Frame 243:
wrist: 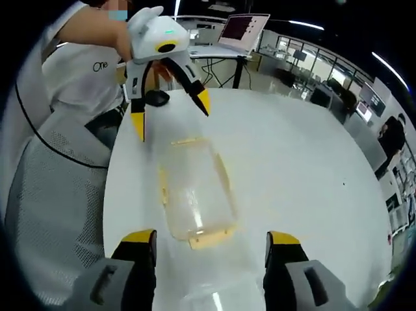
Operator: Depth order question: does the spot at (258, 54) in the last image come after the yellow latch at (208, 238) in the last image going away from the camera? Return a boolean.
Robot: true
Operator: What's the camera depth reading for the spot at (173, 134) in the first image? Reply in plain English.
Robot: 29.5 centimetres from the camera.
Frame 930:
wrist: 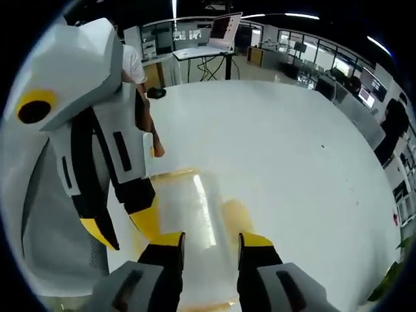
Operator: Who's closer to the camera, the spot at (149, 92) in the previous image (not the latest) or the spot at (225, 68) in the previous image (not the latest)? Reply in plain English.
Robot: The spot at (149, 92) in the previous image (not the latest).
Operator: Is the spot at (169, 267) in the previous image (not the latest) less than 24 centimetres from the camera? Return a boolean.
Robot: true
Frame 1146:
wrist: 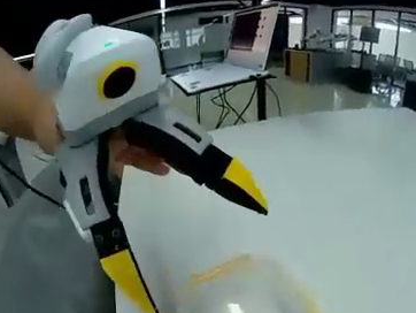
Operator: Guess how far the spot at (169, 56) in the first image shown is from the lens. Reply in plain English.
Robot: Roughly 15.2 centimetres.
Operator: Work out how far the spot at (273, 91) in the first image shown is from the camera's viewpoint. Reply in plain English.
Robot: Maybe 270.7 centimetres.
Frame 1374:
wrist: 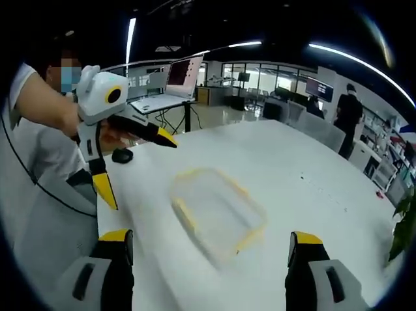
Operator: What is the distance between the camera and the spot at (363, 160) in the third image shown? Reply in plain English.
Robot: It's roughly 47.9 centimetres from the lens.
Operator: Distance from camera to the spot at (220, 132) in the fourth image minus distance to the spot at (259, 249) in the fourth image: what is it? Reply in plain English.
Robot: It's 46.9 centimetres farther away.
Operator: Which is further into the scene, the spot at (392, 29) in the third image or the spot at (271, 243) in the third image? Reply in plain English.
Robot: It's the spot at (392, 29) in the third image.
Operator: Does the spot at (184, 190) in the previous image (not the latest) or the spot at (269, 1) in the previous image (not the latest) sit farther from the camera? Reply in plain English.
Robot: That's the spot at (269, 1) in the previous image (not the latest).
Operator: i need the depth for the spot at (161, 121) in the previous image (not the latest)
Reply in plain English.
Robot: 19.2 centimetres, roughly.
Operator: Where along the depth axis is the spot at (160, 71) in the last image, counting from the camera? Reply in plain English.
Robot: The depth is 499.9 centimetres.
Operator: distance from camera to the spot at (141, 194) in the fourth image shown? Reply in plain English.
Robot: The camera is 30.6 centimetres from the spot at (141, 194) in the fourth image shown.
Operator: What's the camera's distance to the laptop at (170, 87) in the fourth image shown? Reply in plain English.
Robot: It's 74.6 centimetres away.
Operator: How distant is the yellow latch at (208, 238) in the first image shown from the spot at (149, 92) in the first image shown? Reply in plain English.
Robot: They're about 43.0 centimetres apart.
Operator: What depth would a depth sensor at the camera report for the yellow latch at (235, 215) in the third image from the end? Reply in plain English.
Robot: Around 21.5 centimetres.
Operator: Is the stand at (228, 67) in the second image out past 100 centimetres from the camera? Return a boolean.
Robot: false
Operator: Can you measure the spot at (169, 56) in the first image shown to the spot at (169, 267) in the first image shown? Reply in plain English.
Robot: Straight line: 30.8 centimetres.
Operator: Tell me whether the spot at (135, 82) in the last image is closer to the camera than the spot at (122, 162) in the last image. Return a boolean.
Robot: false
